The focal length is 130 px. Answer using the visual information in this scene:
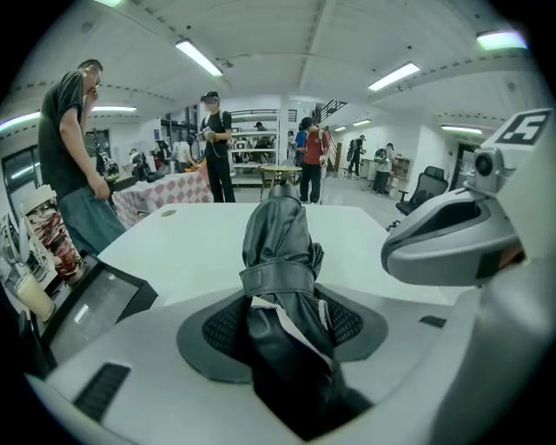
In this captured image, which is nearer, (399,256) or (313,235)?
(399,256)

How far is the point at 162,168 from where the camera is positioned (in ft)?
13.091

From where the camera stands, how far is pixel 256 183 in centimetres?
324.1

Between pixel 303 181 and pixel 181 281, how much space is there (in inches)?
94.30

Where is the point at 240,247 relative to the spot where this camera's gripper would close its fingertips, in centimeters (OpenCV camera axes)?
(-9.0, 0.1, 15.2)

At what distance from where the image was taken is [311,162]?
209.2 cm

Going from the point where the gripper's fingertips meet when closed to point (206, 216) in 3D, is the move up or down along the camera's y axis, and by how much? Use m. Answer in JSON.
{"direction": "up", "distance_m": 0.067}

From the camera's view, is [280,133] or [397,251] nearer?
[397,251]

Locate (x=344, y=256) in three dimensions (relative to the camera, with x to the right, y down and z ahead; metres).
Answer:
(0.130, 0.072, 0.246)

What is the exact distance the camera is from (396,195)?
3121 mm

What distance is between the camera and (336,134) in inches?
216.76

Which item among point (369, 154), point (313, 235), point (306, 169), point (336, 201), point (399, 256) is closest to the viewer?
point (399, 256)

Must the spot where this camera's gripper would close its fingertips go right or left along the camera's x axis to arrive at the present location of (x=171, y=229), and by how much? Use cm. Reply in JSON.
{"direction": "left", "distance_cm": 30.6}

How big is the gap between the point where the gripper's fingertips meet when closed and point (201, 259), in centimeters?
19.4

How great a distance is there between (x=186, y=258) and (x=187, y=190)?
3.568 ft

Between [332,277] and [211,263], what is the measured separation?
0.213 meters

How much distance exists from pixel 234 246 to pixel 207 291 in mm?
110

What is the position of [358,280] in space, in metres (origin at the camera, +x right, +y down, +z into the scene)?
(0.135, 0.102, 0.196)

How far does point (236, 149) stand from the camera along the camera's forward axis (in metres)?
3.012

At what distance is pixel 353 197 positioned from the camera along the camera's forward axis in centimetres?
307.6

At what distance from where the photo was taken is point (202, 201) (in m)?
1.249

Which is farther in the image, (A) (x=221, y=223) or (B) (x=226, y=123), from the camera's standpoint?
(B) (x=226, y=123)

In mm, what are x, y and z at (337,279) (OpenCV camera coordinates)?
(96, 98, 199)

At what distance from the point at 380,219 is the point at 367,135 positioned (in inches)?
164.88

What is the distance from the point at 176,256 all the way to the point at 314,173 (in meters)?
2.285

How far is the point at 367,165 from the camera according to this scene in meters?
4.207

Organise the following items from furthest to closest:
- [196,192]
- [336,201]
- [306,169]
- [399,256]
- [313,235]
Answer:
[336,201] → [306,169] → [196,192] → [313,235] → [399,256]
